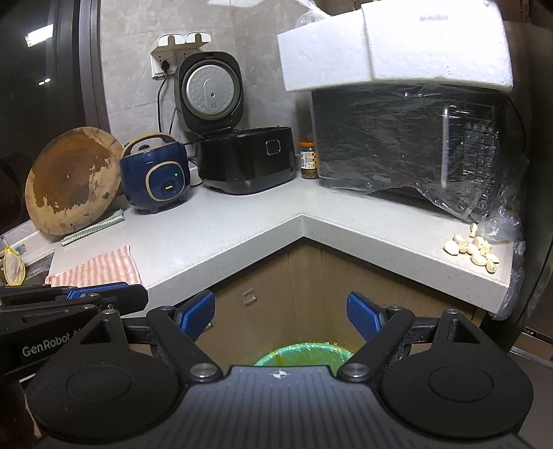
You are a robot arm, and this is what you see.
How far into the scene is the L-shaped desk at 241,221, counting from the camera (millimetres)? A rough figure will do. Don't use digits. Five hundred sixty-one millimetres
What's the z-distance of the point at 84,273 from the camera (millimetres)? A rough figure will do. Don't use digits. Four hundred twenty millimetres
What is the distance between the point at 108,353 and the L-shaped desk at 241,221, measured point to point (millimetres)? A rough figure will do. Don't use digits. Five hundred ten millimetres
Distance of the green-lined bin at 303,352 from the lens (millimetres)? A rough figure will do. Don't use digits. Six hundred forty-two millimetres
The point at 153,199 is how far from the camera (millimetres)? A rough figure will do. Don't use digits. Six hundred fifty-seven millimetres
